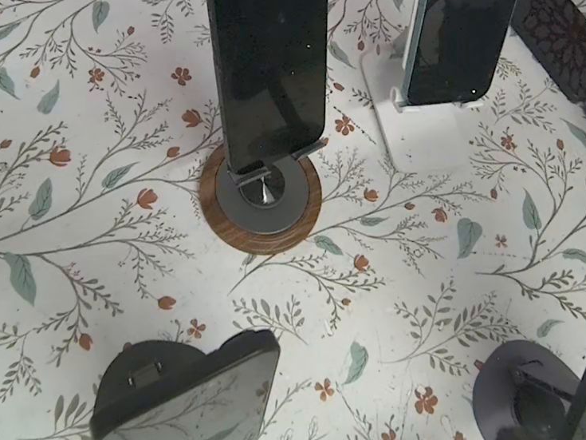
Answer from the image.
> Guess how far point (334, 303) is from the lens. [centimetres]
39.3
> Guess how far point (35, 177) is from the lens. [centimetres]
38.3
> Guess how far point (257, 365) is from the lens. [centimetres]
19.8
